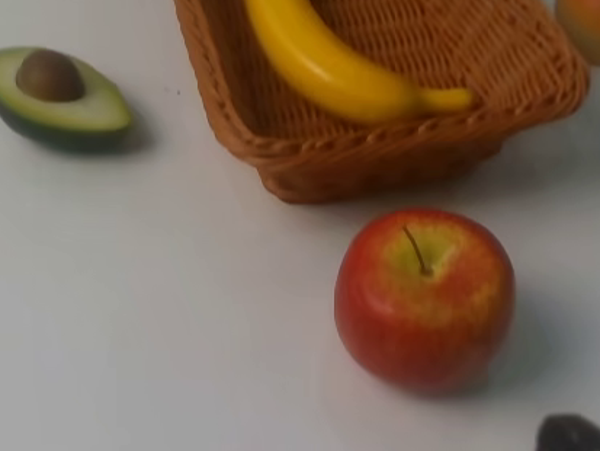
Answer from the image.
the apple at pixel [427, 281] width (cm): 7.6
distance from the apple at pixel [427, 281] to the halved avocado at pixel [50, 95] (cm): 23.9
